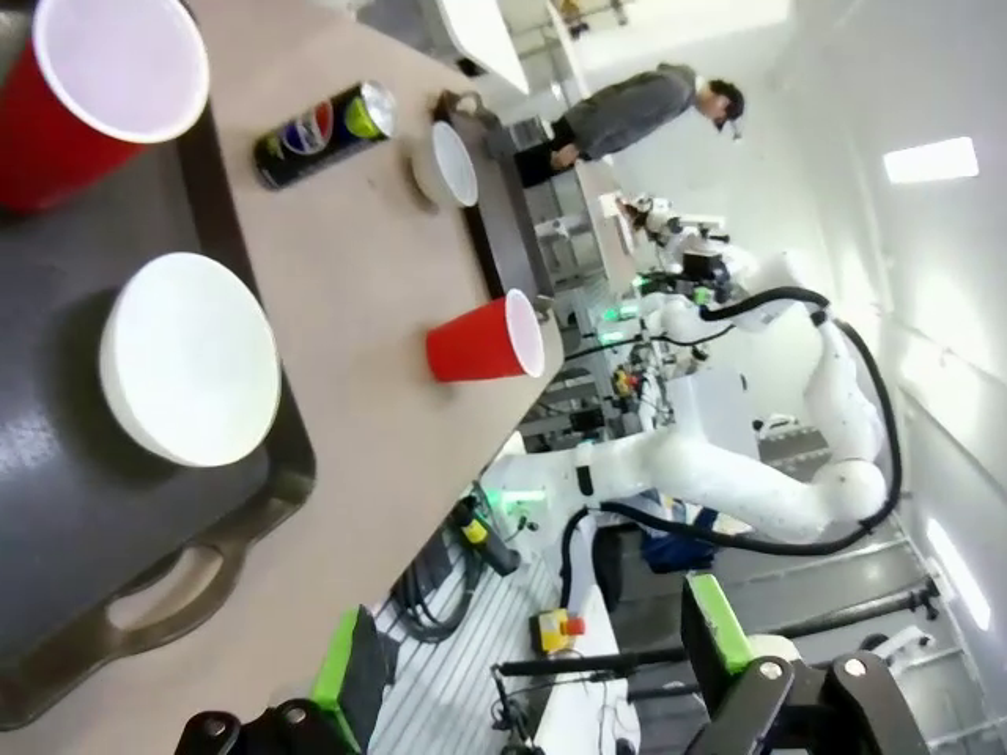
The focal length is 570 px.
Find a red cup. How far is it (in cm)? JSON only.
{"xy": [494, 342], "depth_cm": 59.5}
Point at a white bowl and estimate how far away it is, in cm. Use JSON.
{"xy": [191, 360], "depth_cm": 30.0}
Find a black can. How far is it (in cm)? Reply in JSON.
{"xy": [351, 121], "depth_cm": 37.6}
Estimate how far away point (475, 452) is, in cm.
71.7
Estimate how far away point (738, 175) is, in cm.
407.6
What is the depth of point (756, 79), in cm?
365.0
